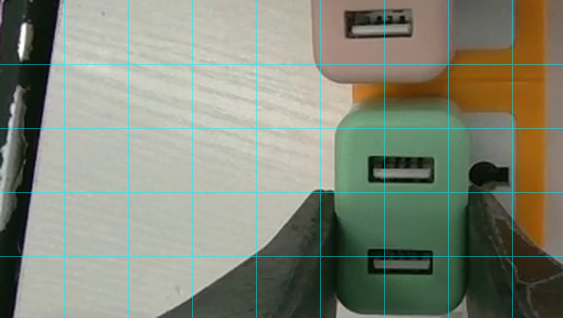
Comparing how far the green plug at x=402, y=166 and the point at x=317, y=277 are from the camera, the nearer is the point at x=317, y=277.
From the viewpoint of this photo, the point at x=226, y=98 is 21.6 centimeters away.
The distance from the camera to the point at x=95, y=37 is 22.2 centimeters.
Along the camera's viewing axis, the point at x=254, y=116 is 21.5 centimeters out.
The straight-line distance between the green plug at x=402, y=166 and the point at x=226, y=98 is 9.8 centimeters.
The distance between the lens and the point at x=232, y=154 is 21.9 centimeters.
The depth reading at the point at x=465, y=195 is 12.7 centimeters.
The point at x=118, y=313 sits 24.0 centimeters from the camera.
